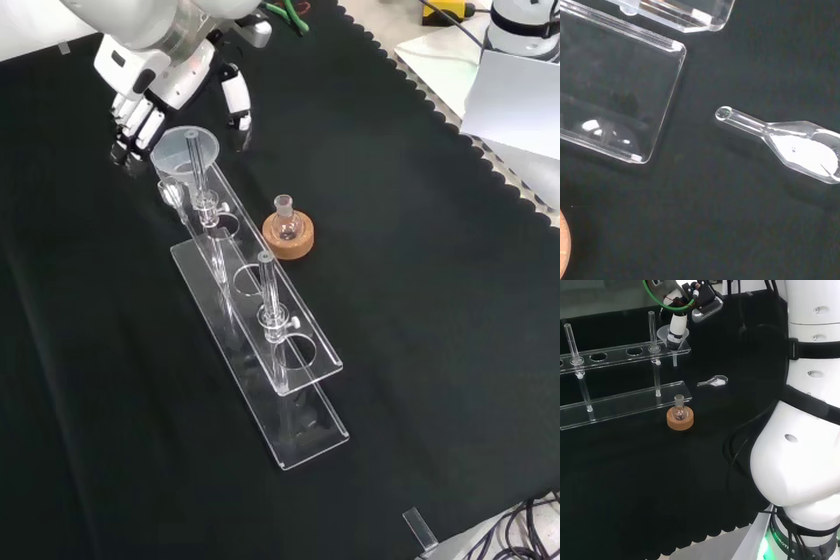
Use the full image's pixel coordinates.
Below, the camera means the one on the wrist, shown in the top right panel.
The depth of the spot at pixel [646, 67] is 13.5 inches.
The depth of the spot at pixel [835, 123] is 14.5 inches.
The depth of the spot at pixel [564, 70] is 12.9 inches.
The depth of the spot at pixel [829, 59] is 15.0 inches.
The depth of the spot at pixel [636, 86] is 13.3 inches.
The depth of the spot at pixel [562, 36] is 13.2 inches.
